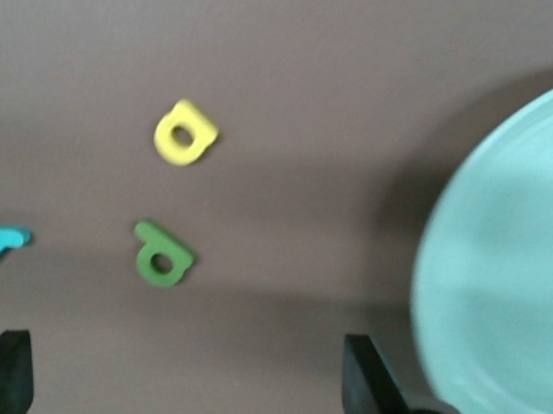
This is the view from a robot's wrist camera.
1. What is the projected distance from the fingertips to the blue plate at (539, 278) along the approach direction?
About 7.6 centimetres, forward only.
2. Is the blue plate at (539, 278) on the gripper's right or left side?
The answer is right.
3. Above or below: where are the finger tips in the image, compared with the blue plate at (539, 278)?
In the image, the finger tips are below the blue plate at (539, 278).
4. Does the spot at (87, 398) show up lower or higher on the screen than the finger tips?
In the photo, the spot at (87, 398) appears lower than the finger tips.
